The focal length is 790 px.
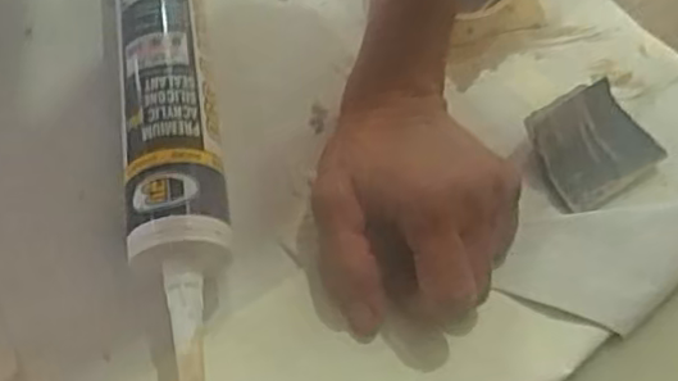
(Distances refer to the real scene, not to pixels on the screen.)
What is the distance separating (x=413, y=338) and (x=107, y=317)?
14.1 cm

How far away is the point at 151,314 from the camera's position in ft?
1.179

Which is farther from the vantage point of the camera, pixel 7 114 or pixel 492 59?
pixel 492 59

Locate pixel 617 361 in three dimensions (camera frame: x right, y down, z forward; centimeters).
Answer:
(12.6, 8.0, 40.7)

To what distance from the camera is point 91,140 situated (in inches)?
15.62

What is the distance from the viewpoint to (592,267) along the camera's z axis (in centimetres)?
42.8

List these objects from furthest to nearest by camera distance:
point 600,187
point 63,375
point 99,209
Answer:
1. point 600,187
2. point 99,209
3. point 63,375

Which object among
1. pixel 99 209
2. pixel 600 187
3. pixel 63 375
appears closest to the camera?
pixel 63 375

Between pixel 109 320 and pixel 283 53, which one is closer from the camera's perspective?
pixel 109 320

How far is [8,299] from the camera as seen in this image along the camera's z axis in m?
0.345

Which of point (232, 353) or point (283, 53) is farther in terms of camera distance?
point (283, 53)

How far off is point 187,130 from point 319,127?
9.5 cm

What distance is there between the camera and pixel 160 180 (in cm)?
34.4

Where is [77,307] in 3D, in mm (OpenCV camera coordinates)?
(-122, 55, 353)

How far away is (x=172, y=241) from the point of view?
0.343m

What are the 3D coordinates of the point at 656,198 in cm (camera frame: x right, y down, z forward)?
(16.2, 0.4, 46.1)

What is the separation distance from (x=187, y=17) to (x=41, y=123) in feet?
0.312

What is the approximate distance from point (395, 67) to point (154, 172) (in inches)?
5.08

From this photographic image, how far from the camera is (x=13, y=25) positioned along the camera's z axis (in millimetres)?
420

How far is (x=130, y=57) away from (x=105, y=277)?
0.111 metres

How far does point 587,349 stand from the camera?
0.404 meters

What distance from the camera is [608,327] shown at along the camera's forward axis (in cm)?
41.2

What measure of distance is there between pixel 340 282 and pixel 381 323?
2.6cm
